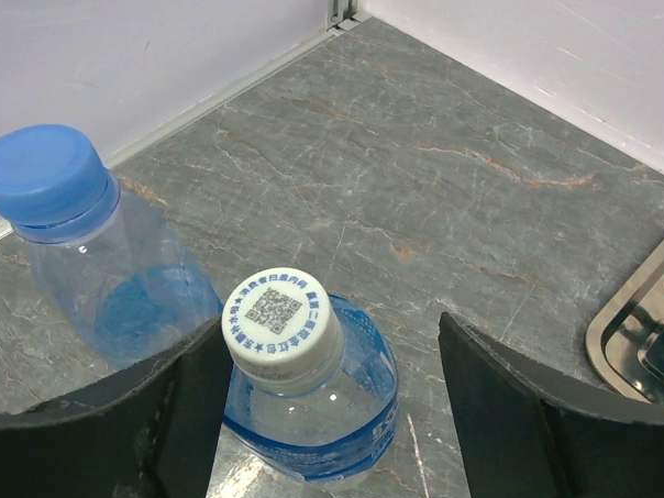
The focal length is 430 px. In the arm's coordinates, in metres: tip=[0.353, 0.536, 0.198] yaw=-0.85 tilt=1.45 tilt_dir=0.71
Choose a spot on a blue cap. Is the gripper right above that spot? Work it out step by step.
Blue cap: at (55, 191)
Spot straight below the gripper: (326, 436)
Error right in the picture ≈ -0.080 m
Error up in the picture ≈ 0.017 m
Picture right, in the arm's axes = (cos(yaw), sin(yaw)) = (cos(-0.85), sin(-0.85)) = (0.660, -0.751)
Picture up, in the arm's axes = (-sin(yaw), cos(yaw)) = (0.751, 0.660)
Move = error right * picture right + error up * picture up = -0.080 * (0.660, -0.751) + 0.017 * (0.751, 0.660) = (-0.040, 0.071) m
Target = tip + move = (0.353, 0.536) + (-0.040, 0.071) = (0.313, 0.607) m
Length of the move = sqrt((-0.040)^2 + 0.071^2) = 0.081 m
Lined up (within 0.02 m)? 0.081 >= 0.02, so no
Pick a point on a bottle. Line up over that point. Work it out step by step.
Bottle: at (109, 258)
Spot straight below the gripper: (326, 436)
Error right in the picture ≈ -0.078 m
Error up in the picture ≈ 0.018 m
Picture right, in the arm's axes = (cos(yaw), sin(yaw)) = (cos(-0.85), sin(-0.85)) = (0.660, -0.751)
Picture up, in the arm's axes = (-sin(yaw), cos(yaw)) = (0.751, 0.660)
Move = error right * picture right + error up * picture up = -0.078 * (0.660, -0.751) + 0.018 * (0.751, 0.660) = (-0.038, 0.070) m
Target = tip + move = (0.353, 0.536) + (-0.038, 0.070) = (0.315, 0.606) m
Length of the move = sqrt((-0.038)^2 + 0.070^2) = 0.080 m
Lined up already (within 0.02 m)? 0.080 >= 0.02, so no
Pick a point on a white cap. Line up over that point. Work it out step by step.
White cap: at (283, 332)
Spot straight below the gripper: (326, 436)
Error right in the picture ≈ -0.016 m
Error up in the picture ≈ -0.015 m, ignoring height (the point only appears above the landing spot because of the viewpoint)
Picture right, in the arm's axes = (cos(yaw), sin(yaw)) = (cos(-0.85), sin(-0.85)) = (0.660, -0.751)
Picture up, in the arm's axes = (-sin(yaw), cos(yaw)) = (0.751, 0.660)
Move = error right * picture right + error up * picture up = -0.016 * (0.660, -0.751) + (-0.015) * (0.751, 0.660) = (-0.022, 0.002) m
Target = tip + move = (0.353, 0.536) + (-0.022, 0.002) = (0.331, 0.538) m
Length of the move = sqrt((-0.022)^2 + 0.002^2) = 0.022 m
Lined up already (within 0.02 m)? 0.022 >= 0.02, so no
